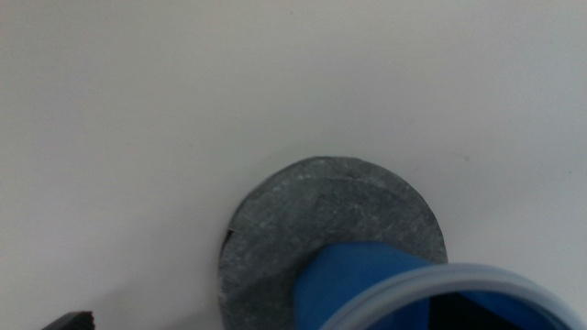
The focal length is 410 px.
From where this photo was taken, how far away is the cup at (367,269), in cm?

15.3 cm from the camera.

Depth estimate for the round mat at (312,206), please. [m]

Somewhere near 0.163 m.

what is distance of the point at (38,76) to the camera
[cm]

Somewhere near 14.6 cm.

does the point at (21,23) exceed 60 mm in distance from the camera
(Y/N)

Y

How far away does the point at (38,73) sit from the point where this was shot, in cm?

The point at (38,73) sits about 14.6 cm away.

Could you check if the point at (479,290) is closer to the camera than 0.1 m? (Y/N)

N

